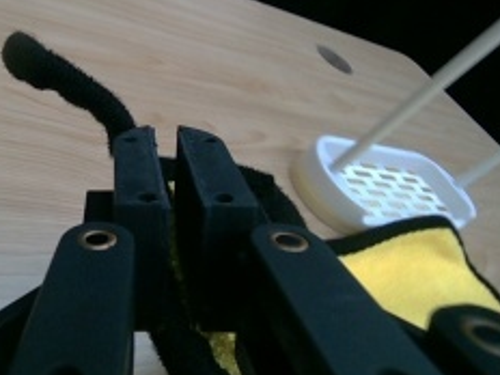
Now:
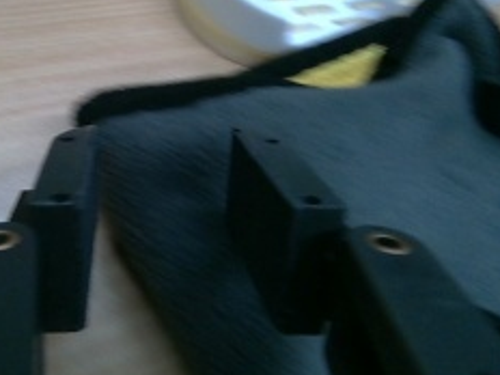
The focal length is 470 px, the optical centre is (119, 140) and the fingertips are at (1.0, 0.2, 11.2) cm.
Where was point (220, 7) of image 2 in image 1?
[328, 193]
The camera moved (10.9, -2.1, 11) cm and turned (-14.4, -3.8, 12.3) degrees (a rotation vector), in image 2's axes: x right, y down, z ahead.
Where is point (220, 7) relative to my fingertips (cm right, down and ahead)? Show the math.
Same point in image 1: (328, 193)
Lens distortion: small
With the camera's turn undone = (328, 193) rotated by (14.4, 3.8, -12.3) degrees = (364, 23)
Shift in x = 364 − 220 = 144 px
Pixels from centre = 364 − 119 = 245 px
Depth = (focal length × move right − pixels from centre × move ahead) / shift = (470 × 10.9 − 245 × 11) / 144 = (5123 − 2695) / 144 = 2428 / 144 = 16.9 cm
Right of the camera = (x − centre x) × depth / focal length = (220 − 119) × 16.9 / 470 = 3.6 cm
Down from the camera = (y − centre y) × depth / focal length = (7 − 140) × 16.9 / 470 = -4.8 cm
From the fingertips = (right, down, depth) − fingertips = (3.6, -4.8, 16.9) − (1.0, 0.2, 11.2) = (2.6, -5.0, 5.7) cm
Would the fingertips close on that exact spot? no
